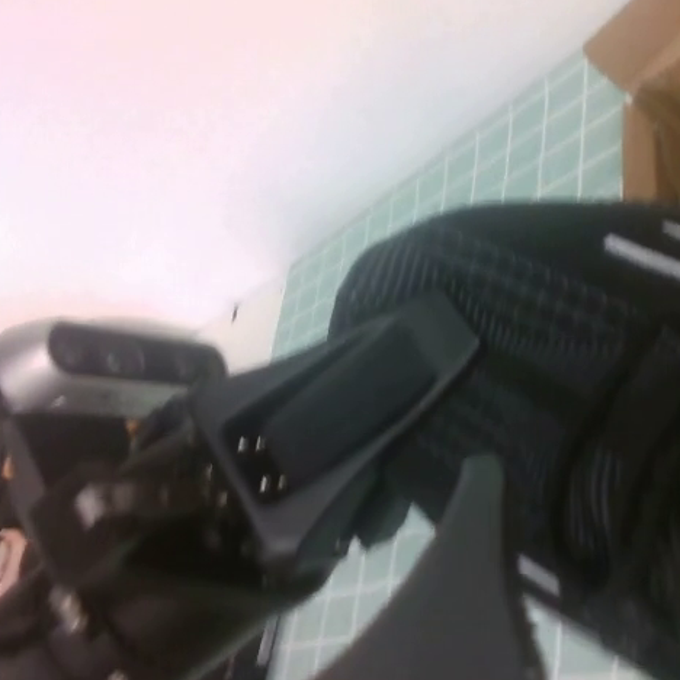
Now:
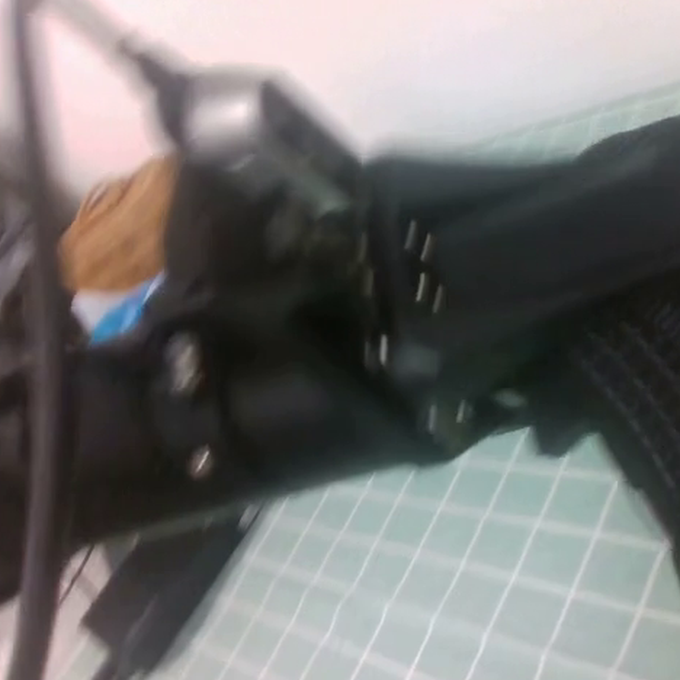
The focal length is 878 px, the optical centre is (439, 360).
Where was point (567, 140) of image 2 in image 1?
[430, 189]
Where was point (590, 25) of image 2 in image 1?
[406, 88]
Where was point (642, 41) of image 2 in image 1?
[457, 85]
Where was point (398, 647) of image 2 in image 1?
out of view
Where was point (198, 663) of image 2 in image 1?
out of view
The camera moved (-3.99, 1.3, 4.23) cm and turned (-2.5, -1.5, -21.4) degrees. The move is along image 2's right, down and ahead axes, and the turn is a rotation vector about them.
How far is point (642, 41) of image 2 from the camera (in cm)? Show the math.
Match in image 1: (457, 85)
Lens distortion: small
Without the rotation = (457, 85) rotated by (2.5, 1.5, 21.4) degrees = (588, 73)
Disparity in x = 588 - 642 = -54 px
Pixels from centre = 588 - 439 = 149 px
Depth = (focal length · move right - pixels from centre · move ahead) / disparity = (878 · (-3.99) - 149 · 4.23) / (-54) = (-3503.22 - 630.27) / (-54) = -4133.49 / (-54) = 76.5 cm
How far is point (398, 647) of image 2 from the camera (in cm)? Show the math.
Match in image 1: out of view, so can't triangulate
Depth ≈ 62.0 cm
